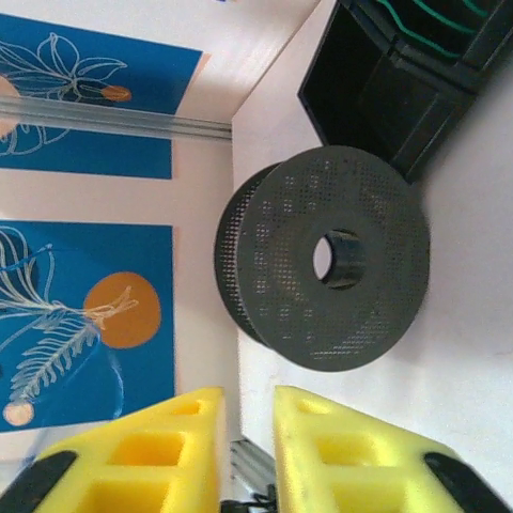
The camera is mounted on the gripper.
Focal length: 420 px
1. Looking through the back of a transparency of this image, is the black perforated disc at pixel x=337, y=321 on the right or left of the dark perforated flange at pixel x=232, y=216?
Left
2. To centre the black perforated disc in a zoomed-in view, which direction should the image itself be dragged, left or right?
Left
